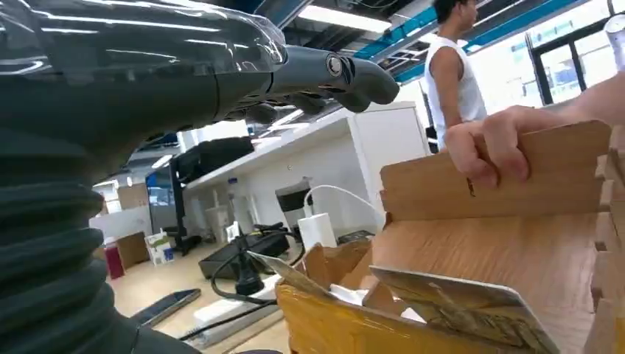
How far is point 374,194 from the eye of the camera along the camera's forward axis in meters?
0.52

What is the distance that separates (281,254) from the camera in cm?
65.8

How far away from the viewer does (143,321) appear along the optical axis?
47.1 cm
